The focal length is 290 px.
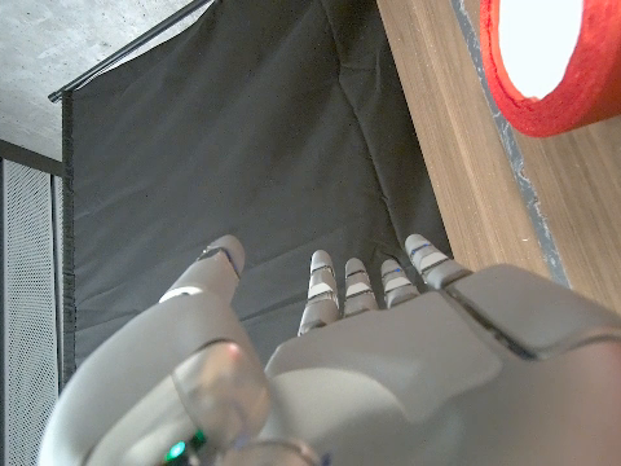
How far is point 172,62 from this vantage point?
74.2 cm

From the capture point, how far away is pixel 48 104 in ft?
3.538

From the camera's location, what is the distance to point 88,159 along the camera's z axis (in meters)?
0.763

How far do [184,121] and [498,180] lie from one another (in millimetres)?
672

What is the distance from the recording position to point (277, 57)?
0.654 meters

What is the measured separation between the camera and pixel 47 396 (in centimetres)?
102.3

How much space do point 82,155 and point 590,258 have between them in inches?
39.21

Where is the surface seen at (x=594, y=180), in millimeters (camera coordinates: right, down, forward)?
(158, -27, 157)

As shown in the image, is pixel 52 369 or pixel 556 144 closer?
pixel 556 144

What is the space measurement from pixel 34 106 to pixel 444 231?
142.9cm

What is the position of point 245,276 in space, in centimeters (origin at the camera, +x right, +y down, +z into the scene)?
(-13.1, 8.0, 58.0)

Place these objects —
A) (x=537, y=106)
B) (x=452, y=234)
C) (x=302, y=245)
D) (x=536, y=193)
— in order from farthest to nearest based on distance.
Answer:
(x=302, y=245)
(x=452, y=234)
(x=536, y=193)
(x=537, y=106)

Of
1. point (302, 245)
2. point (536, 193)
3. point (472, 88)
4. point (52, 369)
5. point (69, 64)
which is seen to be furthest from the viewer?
point (52, 369)

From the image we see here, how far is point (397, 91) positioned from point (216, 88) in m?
0.412

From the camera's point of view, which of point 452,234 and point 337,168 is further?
point 337,168

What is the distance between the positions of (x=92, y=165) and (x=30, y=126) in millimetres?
706

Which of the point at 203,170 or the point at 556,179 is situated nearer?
the point at 556,179

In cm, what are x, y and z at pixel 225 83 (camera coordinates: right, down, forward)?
(-19.6, -31.9, 68.2)

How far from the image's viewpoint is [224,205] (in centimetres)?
62.3

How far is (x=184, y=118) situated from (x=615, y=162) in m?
0.750

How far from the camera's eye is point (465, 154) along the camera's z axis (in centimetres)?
33.1

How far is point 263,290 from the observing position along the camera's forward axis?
56.3 centimetres

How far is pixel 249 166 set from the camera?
0.623m
